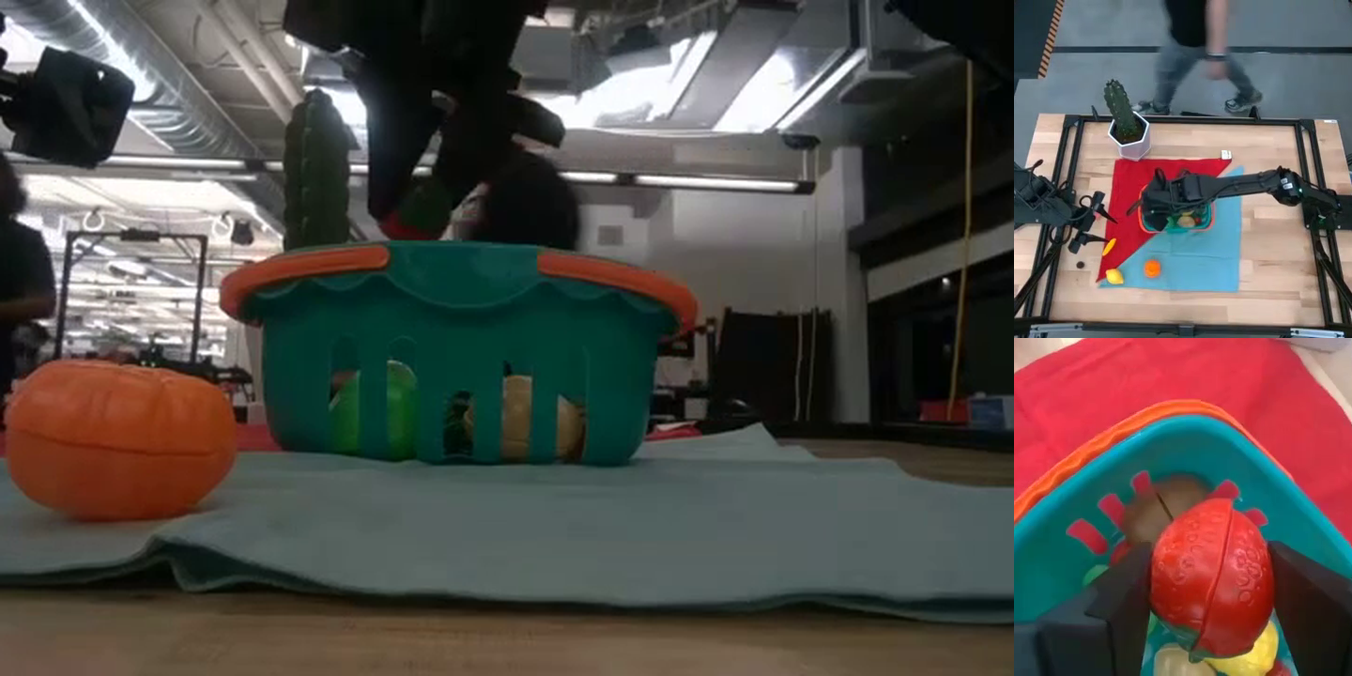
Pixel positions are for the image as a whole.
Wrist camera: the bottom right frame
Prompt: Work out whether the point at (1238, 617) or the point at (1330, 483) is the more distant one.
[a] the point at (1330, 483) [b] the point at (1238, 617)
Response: a

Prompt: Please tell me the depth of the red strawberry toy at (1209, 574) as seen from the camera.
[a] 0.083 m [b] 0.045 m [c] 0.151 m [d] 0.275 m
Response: a

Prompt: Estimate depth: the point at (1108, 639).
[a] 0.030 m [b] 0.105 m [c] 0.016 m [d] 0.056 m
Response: d

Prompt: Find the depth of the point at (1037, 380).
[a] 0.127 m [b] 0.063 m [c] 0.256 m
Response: c

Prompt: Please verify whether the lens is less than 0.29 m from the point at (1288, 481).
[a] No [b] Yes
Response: b

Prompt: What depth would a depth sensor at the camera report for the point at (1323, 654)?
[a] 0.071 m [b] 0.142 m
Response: a

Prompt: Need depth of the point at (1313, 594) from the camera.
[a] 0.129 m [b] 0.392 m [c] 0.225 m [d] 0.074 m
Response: d

